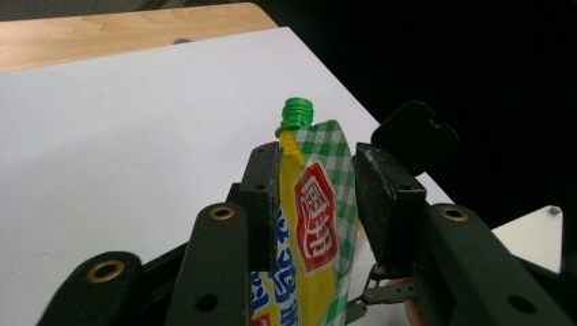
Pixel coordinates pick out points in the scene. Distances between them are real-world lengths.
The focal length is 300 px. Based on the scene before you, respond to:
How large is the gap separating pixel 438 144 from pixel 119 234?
320 millimetres

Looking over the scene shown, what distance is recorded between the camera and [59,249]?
0.21 metres

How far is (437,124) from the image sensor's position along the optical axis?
12.31 inches

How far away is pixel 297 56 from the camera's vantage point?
0.55 metres

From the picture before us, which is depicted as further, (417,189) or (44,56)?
(44,56)

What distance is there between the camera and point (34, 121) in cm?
25.2

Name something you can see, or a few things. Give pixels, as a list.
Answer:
- green cap (297, 113)

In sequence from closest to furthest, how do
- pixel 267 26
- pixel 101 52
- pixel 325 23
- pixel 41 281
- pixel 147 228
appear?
1. pixel 41 281
2. pixel 147 228
3. pixel 101 52
4. pixel 267 26
5. pixel 325 23

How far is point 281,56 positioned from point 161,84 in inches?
9.44

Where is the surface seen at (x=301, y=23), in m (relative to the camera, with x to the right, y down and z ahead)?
(0.038, -0.371, 0.784)

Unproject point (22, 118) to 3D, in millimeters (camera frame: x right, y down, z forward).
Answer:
(-225, -37, 248)

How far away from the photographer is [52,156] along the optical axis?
0.24m

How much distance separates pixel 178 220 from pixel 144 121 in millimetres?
115

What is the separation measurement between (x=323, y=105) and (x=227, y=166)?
23.7cm

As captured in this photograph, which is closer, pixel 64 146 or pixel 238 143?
pixel 64 146

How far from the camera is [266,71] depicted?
0.47 metres

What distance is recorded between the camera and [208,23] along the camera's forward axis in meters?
0.49

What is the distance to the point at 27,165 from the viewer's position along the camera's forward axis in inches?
9.14
